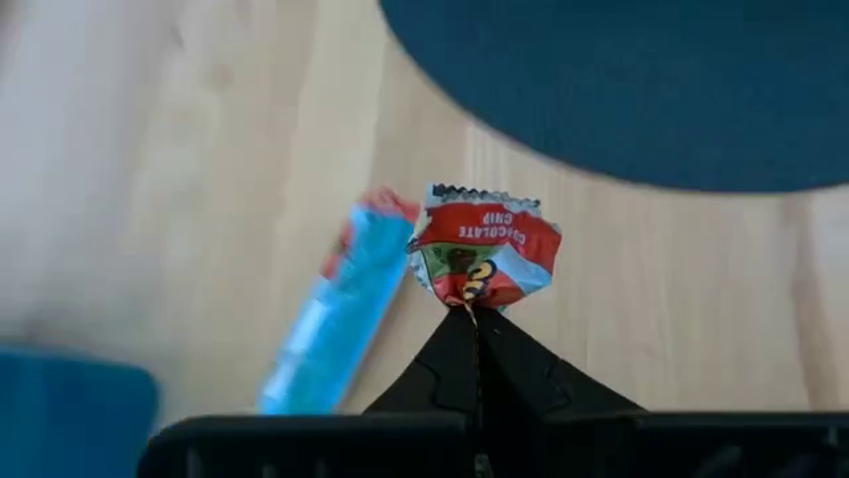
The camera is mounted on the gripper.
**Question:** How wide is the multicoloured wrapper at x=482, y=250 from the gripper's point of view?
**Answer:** 3.5 centimeters.

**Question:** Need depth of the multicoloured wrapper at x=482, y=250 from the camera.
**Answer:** 9.9 centimeters.

